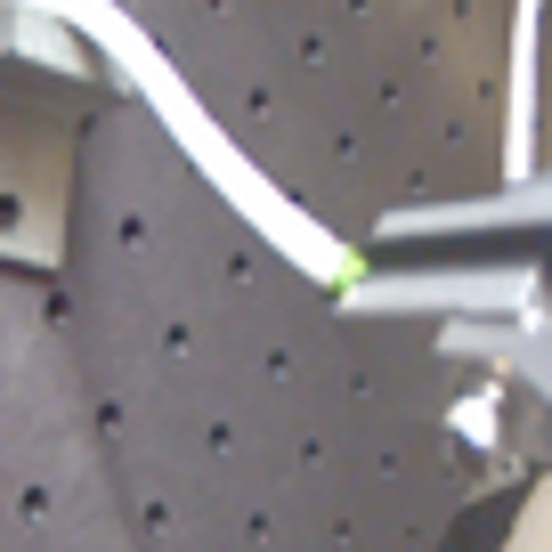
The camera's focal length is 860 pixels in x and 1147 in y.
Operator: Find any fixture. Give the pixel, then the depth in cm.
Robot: (12, 125), 18.5 centimeters
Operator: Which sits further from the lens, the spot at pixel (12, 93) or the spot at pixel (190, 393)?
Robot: spot at pixel (190, 393)
